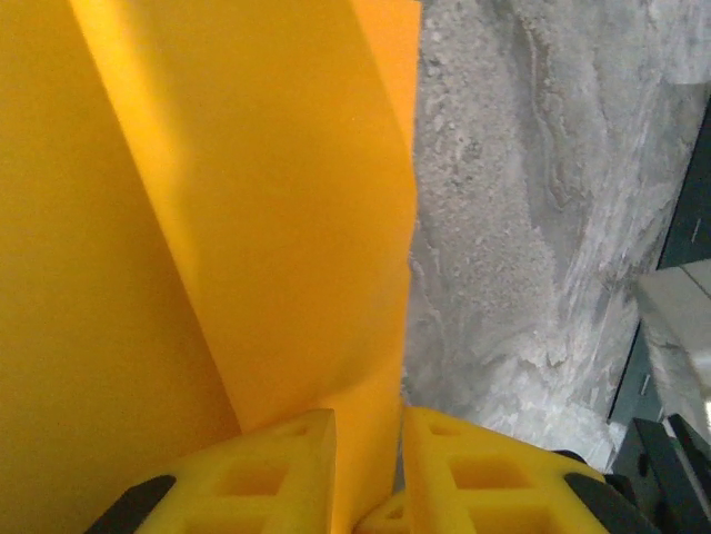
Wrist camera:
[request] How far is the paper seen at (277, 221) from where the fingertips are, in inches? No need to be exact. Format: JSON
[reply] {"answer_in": 2}
